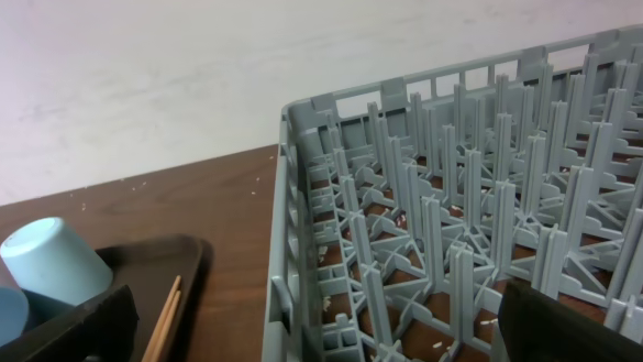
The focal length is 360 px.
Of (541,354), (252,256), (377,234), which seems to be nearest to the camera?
(541,354)

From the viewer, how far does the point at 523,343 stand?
0.277ft

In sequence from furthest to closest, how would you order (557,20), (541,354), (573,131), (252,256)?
(557,20) > (573,131) > (252,256) > (541,354)

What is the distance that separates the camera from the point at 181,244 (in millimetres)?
411

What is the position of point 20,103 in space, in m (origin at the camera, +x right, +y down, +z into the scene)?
(-0.486, -0.124, 0.566)

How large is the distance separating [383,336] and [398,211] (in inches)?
6.36

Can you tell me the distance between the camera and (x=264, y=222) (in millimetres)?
428

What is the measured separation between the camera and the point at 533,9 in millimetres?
540

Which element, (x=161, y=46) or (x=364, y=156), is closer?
(x=364, y=156)

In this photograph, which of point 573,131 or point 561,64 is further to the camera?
point 561,64

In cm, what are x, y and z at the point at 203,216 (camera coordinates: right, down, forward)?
(-15.6, 4.7, 47.0)

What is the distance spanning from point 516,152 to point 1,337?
1.848 ft

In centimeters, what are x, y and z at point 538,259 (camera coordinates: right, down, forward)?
(14.2, 5.1, 23.3)

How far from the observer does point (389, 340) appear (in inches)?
8.93

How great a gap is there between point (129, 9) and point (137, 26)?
0.03 m

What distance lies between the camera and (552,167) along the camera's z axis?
0.37 metres

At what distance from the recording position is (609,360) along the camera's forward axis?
6.0 cm

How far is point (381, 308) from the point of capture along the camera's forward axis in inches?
8.40

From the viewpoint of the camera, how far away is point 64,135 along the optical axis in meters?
0.60

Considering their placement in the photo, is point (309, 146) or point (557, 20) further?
point (557, 20)

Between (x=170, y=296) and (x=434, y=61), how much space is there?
0.50 metres

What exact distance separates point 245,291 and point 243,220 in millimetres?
120

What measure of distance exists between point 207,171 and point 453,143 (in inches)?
15.57
